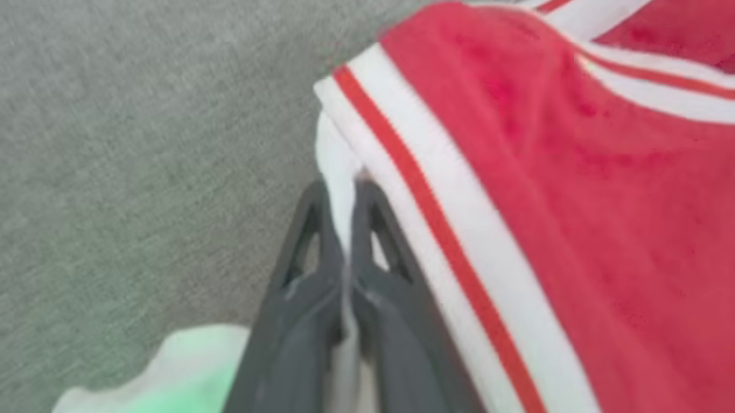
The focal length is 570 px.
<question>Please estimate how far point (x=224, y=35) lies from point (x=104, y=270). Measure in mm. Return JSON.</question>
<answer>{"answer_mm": 81}</answer>
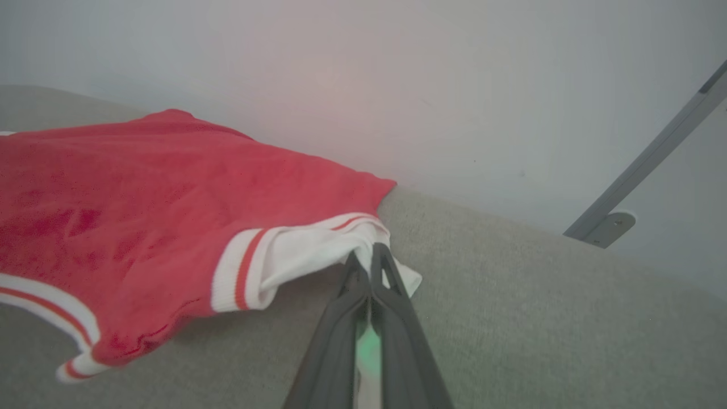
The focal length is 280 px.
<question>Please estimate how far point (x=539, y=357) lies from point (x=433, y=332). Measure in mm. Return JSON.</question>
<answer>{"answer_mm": 84}</answer>
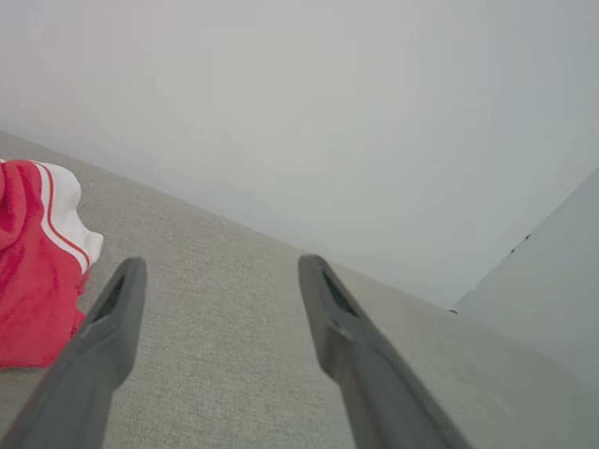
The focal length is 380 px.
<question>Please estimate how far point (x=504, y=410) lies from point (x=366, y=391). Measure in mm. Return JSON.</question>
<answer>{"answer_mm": 453}</answer>
